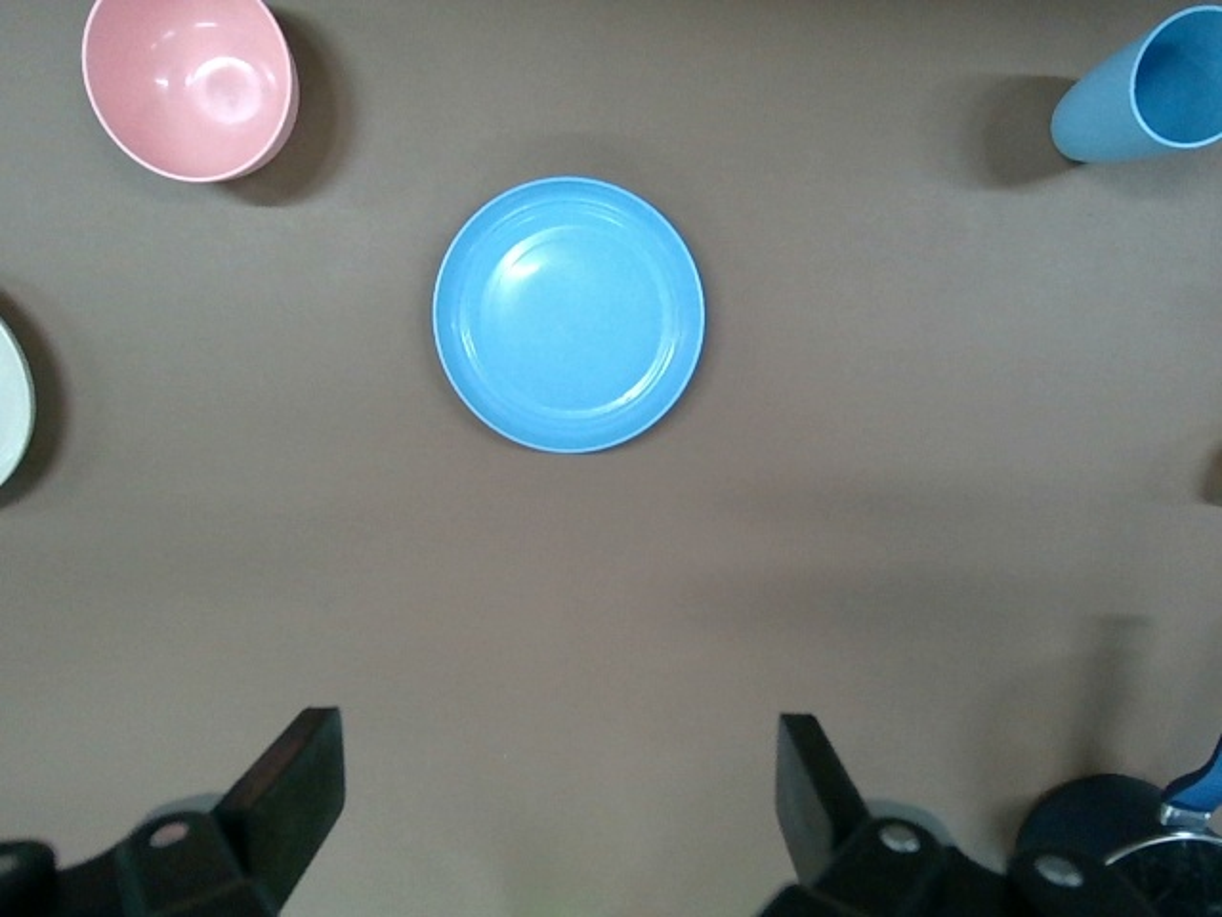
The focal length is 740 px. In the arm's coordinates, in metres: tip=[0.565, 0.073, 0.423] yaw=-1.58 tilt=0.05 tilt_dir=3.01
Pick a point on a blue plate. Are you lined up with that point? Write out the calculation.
Blue plate: at (566, 300)
Going straight down, the gripper lands at: (599, 450)
Gap right in the picture ≈ -0.023 m
Gap up in the picture ≈ 0.113 m
Picture right, in the arm's axes = (cos(yaw), sin(yaw)) = (cos(-1.58), sin(-1.58)) = (-0.009, -1.000)
Picture up, in the arm's axes = (-sin(yaw), cos(yaw)) = (1.000, -0.009)
Move = gap right · picture right + gap up · picture up = -0.023 · (-0.009, -1.000) + 0.113 · (1.000, -0.009) = (0.113, 0.022) m
New position = tip + move = (0.565, 0.073) + (0.113, 0.022) = (0.678, 0.095) m
Length of the move = √(0.113² + 0.022²) = 0.115 m
Lined up (within 0.02 m)? 0.115 ≥ 0.02, so no
